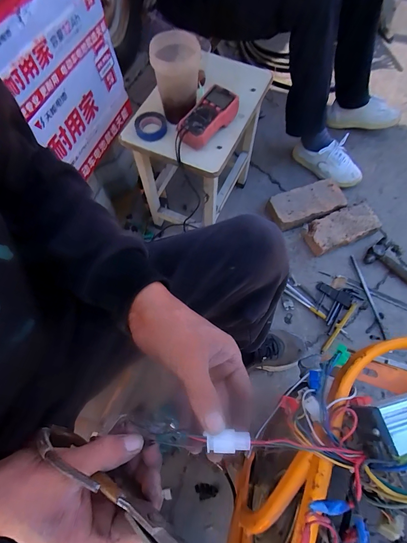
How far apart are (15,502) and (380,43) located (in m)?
1.973

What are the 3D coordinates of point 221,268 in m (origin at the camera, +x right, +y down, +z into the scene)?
(0.023, -0.002, 0.354)

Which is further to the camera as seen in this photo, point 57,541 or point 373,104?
point 373,104

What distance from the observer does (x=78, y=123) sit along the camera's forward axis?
671mm

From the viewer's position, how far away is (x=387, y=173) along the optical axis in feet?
3.455

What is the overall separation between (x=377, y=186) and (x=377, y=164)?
9.2 centimetres

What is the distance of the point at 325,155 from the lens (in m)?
0.959

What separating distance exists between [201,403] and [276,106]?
3.997 ft

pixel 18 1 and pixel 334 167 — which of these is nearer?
pixel 18 1

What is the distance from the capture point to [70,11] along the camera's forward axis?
0.563 metres

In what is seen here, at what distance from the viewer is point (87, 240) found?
297 millimetres

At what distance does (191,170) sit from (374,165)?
80.5 centimetres

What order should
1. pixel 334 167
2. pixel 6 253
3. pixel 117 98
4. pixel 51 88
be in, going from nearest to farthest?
pixel 6 253 < pixel 51 88 < pixel 117 98 < pixel 334 167

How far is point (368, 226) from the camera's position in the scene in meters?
0.889

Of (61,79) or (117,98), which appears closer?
(61,79)

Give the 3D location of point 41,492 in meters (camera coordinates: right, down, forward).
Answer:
(-0.113, 0.155, 0.188)

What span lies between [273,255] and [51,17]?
57.4cm

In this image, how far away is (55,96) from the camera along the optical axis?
593 millimetres

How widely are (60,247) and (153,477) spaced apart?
22.3 cm

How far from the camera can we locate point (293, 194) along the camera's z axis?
93.8 centimetres

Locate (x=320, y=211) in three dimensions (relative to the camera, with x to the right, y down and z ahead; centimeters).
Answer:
(37.3, -18.4, 91.0)

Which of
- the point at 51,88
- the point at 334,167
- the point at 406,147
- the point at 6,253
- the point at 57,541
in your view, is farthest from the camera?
the point at 406,147

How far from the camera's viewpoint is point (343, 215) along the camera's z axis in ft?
2.982
